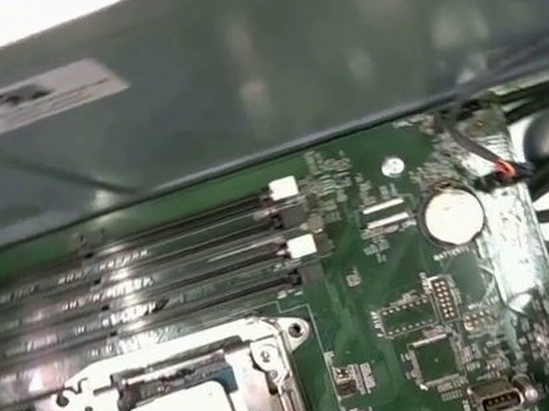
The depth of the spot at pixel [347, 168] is 19.4 centimeters.
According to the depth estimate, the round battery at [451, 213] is 18.4 centimeters from the camera.
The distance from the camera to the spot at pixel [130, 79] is 9.5 centimeters.
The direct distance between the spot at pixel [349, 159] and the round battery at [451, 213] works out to 4.1 centimeters.
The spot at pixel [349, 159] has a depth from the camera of 19.4 centimeters.
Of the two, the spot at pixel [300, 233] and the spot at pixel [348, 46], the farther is the spot at pixel [300, 233].
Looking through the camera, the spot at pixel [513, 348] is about 18.4 centimeters away.
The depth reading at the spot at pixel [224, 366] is 18.8 centimeters.
